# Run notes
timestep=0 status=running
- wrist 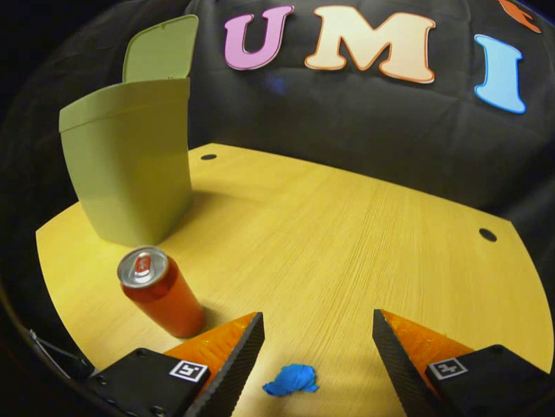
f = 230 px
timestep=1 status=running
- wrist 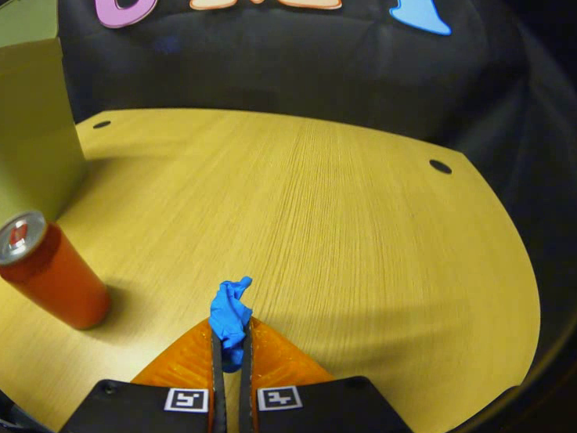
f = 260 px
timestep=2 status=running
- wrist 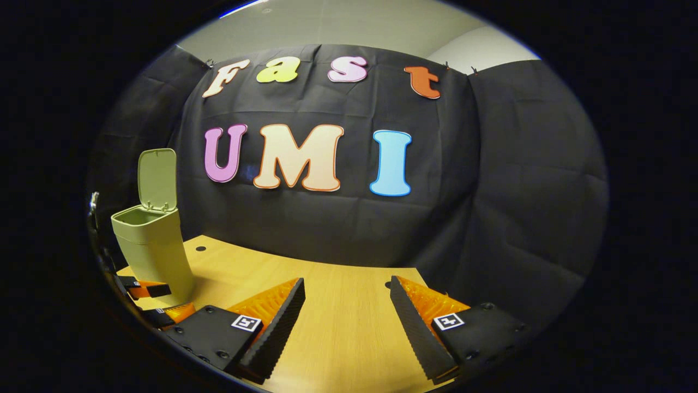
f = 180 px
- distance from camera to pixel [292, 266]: 23 inches
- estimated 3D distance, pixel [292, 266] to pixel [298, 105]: 30 inches
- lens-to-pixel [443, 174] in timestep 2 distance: 26 inches
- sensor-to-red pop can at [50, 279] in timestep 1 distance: 4 inches
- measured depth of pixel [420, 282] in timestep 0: 10 inches
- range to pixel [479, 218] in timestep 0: 16 inches
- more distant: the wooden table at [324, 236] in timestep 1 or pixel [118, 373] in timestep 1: the wooden table at [324, 236] in timestep 1
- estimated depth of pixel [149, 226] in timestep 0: 12 inches
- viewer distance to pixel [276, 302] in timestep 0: 10 inches
